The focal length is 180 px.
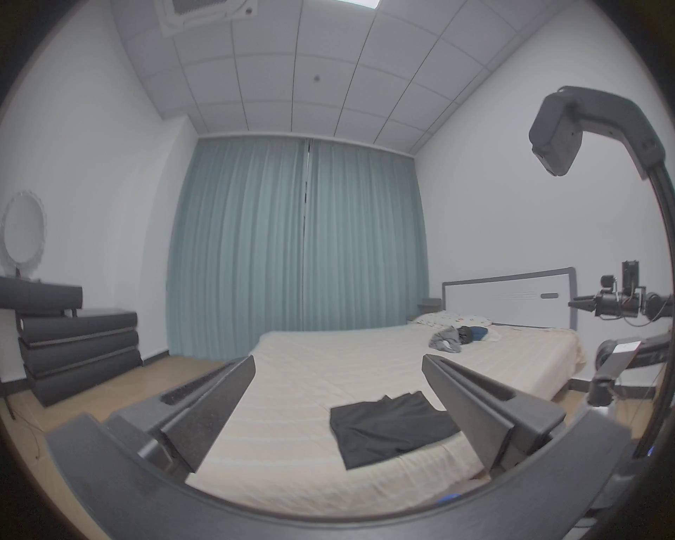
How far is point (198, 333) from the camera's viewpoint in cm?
170.3

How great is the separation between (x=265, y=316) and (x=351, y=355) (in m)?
1.244

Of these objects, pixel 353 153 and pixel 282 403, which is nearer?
pixel 282 403

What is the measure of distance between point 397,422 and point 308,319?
1.669 metres

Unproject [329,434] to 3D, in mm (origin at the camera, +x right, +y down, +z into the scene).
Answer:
(-16, 419, 370)

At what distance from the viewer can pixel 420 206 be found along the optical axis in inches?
98.94

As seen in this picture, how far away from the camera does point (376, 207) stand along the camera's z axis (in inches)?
92.16

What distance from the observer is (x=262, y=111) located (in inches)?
67.03

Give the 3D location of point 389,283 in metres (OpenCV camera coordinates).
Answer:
(0.663, 0.175, 2.250)

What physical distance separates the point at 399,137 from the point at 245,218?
2.393 metres

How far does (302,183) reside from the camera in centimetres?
215.0

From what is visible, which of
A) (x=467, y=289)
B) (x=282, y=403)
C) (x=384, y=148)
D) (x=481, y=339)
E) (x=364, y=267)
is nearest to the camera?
(x=282, y=403)

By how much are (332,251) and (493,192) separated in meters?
1.828

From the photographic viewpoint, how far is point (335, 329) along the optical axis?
80.16 inches

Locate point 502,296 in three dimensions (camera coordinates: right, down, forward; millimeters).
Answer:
(1486, 237, 1269)

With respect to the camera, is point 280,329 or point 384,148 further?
point 384,148

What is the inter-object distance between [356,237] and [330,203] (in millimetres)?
548

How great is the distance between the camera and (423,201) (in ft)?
8.094

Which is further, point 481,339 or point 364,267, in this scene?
point 364,267

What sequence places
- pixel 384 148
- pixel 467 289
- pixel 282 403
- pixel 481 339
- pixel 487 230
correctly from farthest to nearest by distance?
pixel 384 148, pixel 467 289, pixel 487 230, pixel 481 339, pixel 282 403

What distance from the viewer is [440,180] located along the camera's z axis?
6.775ft

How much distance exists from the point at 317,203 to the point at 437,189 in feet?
5.301

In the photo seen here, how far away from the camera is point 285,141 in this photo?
7.108ft
